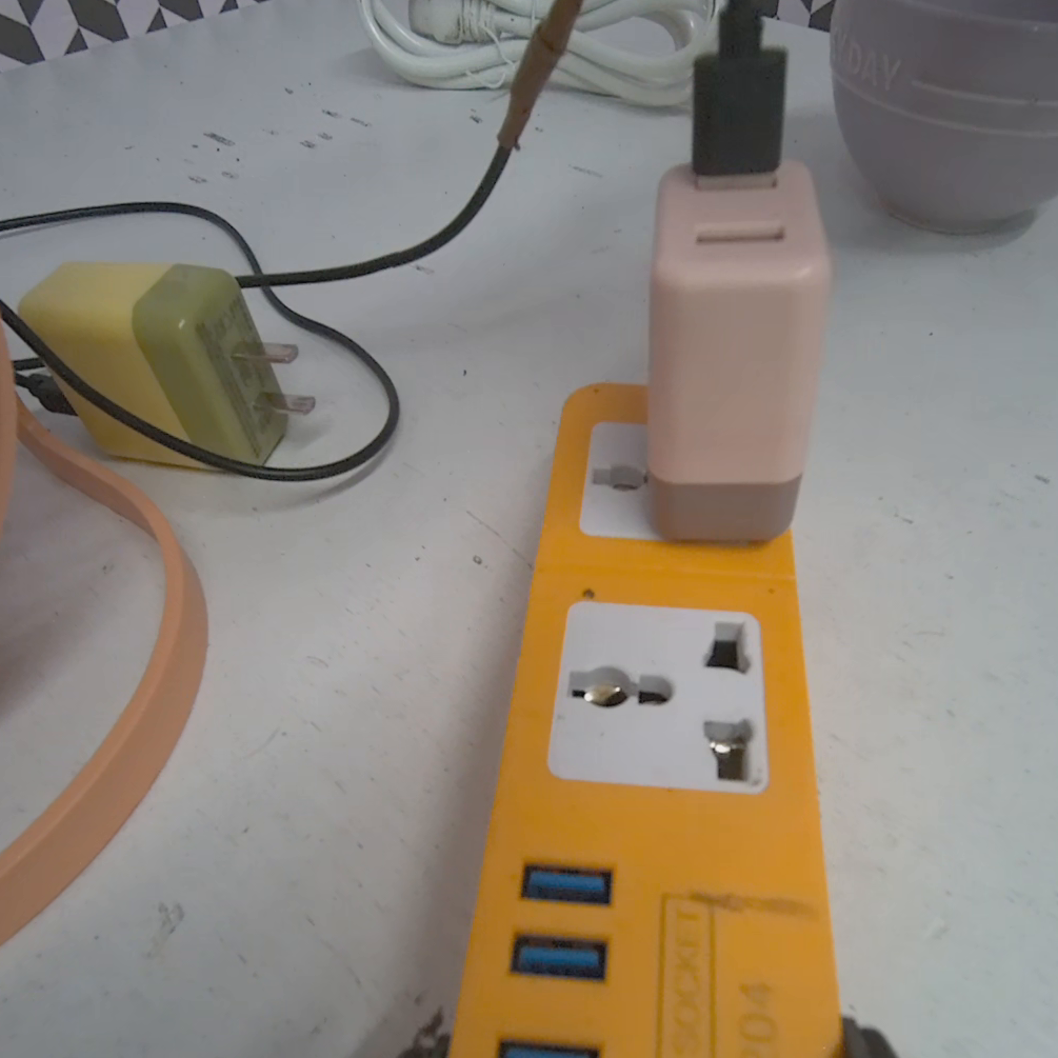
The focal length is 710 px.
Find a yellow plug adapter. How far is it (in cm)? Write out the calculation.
Pixel: (148, 325)
Endpoints: (122, 404), (233, 277)
Span in the image = sqrt((233 - 122)^2 + (404 - 277)^2) = 169 px
Real span ≈ 4.4 cm
Depth = focal length * real span / span in the image = 710 * 4.4 / 169 = 18.5 cm
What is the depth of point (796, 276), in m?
0.107
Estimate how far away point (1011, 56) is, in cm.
21.3
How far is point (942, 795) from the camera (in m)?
0.142
